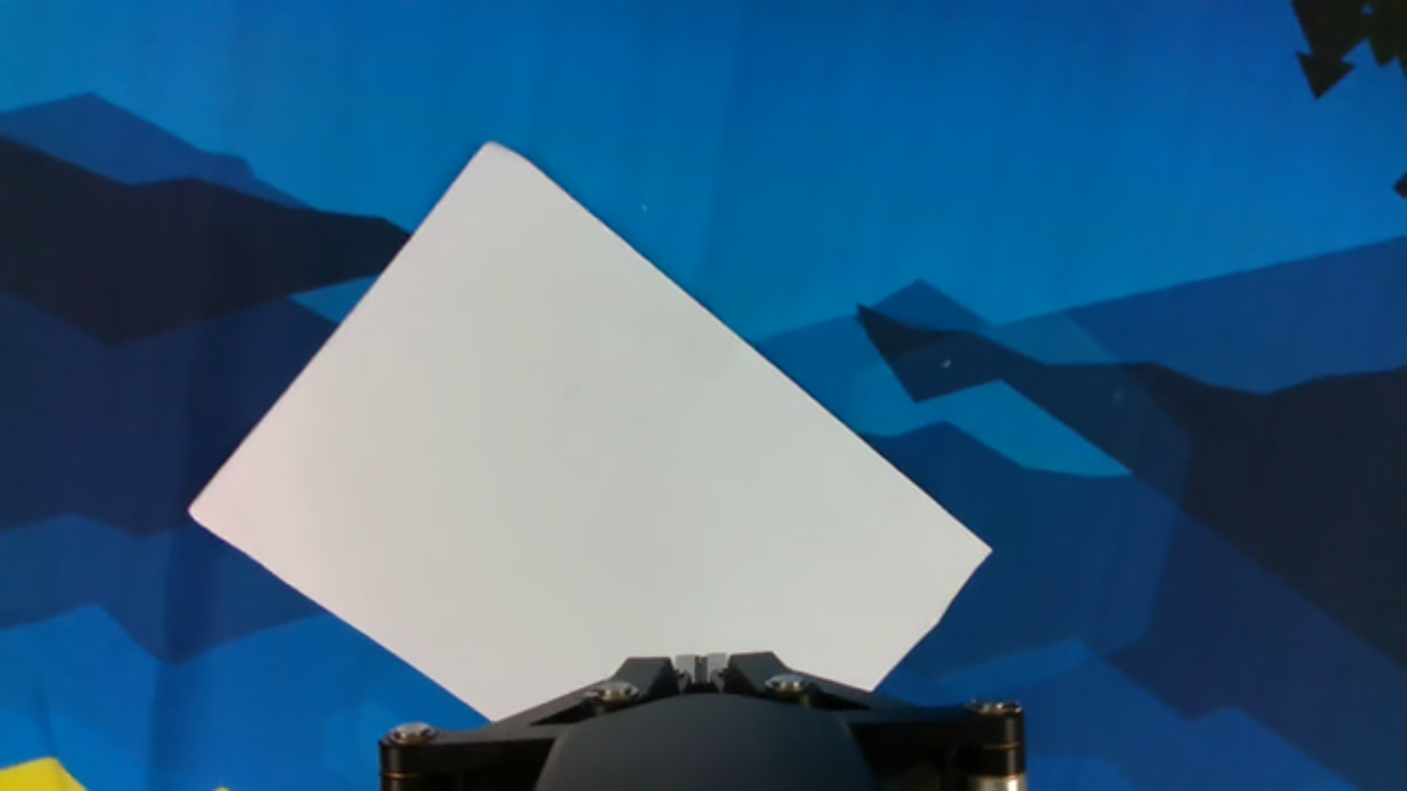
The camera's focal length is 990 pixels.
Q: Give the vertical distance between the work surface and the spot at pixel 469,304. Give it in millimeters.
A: 0 millimetres
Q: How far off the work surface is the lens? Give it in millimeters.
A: 440 millimetres
